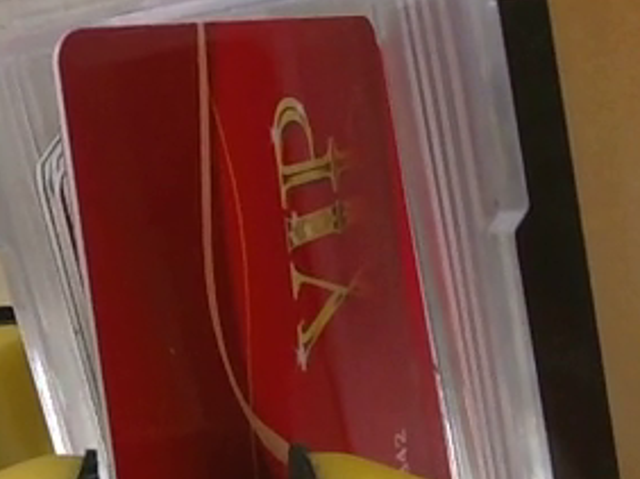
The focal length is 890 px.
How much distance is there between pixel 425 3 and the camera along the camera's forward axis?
128mm

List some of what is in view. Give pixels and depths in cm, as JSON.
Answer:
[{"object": "red credit card", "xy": [234, 275], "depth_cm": 9.7}]

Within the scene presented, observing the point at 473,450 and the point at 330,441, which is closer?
the point at 330,441

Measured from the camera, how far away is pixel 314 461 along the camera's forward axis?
0.088m

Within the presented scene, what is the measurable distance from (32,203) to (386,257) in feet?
0.232

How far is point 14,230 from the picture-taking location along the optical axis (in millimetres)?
162

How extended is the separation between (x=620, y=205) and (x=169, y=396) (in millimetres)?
46

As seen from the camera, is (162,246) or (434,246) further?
(434,246)

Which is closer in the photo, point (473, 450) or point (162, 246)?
point (162, 246)

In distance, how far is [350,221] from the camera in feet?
0.381

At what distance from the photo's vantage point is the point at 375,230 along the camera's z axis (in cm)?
12.2

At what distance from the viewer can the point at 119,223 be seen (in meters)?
0.086

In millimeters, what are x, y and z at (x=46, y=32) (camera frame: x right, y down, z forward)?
(-47, -36, 147)

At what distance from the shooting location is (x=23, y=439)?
4.84 inches

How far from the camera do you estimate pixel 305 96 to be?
4.17 inches

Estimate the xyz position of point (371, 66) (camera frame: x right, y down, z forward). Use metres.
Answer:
(0.007, -0.024, 0.123)
